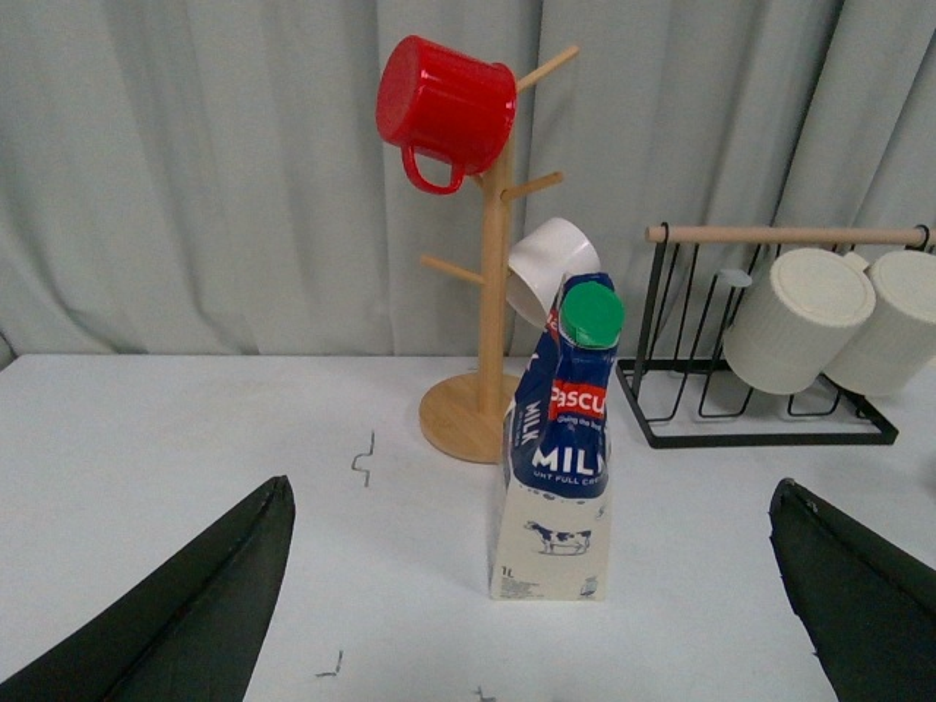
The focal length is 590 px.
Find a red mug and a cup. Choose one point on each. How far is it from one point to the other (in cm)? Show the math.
Red mug: pixel (446, 103), depth ≈ 35.7 cm
Cup: pixel (800, 313), depth ≈ 41.6 cm
Gap across the image ≈ 28.1 cm
Depth gap = 41.6 − 35.7 = 5.9 cm
Distance = √(gap across the image² + depth gap²) = √(28.1² + 5.9²) = 28.7 cm
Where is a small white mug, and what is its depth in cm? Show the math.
Pixel: (895, 344)
Edges: (866, 394), (927, 254)
Size in pixels = √((927 − 866)² + (394 − 254)²) = 153 px
Physical size ≈ 11.8 cm
Distance = focal length × physical size ÷ size in pixels = 590 × 11.8 ÷ 153 = 45.5 cm
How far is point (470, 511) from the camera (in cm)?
44.9
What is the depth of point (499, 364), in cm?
50.6
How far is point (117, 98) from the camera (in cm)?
46.2
